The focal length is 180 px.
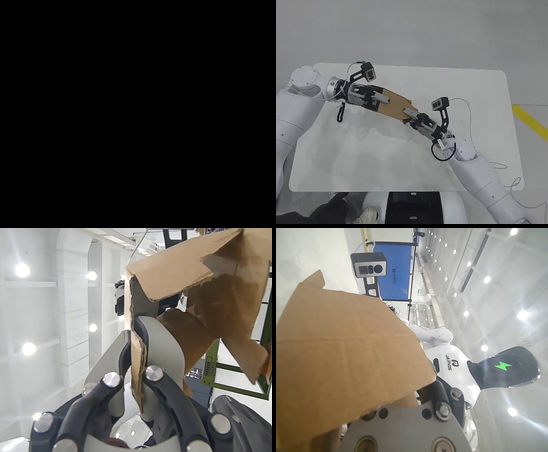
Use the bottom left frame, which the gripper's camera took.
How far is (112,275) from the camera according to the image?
5.042m

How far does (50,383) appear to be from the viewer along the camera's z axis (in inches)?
168.33

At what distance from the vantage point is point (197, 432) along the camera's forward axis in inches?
2.51

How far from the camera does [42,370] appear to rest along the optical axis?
408.0cm

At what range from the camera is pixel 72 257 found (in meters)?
3.850

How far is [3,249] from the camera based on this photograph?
3.147 metres

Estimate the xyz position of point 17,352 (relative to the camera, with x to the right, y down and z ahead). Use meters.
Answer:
(-2.412, 0.270, 3.611)

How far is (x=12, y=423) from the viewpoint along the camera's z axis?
12.337ft

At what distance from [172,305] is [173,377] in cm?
13.3

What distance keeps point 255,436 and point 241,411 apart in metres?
0.074

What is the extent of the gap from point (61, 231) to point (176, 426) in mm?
4656

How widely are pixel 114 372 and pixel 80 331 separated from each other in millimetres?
4528

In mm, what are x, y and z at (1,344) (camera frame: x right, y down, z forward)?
(-2597, 91, 3400)

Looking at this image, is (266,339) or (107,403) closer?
(107,403)

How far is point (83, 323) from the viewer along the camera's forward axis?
14.529 ft

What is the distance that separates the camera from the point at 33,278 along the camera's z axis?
12.045ft

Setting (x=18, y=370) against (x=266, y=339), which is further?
(x=18, y=370)

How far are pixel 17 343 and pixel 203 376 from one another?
386.4 centimetres

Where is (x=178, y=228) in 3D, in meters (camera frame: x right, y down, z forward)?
(0.049, -0.135, 0.206)

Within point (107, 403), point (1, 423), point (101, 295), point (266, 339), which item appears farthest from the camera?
point (101, 295)

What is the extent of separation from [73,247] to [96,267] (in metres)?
0.792

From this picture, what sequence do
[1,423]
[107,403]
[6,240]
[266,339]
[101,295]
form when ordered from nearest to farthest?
[107,403] < [266,339] < [6,240] < [1,423] < [101,295]

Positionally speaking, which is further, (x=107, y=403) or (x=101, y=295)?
(x=101, y=295)
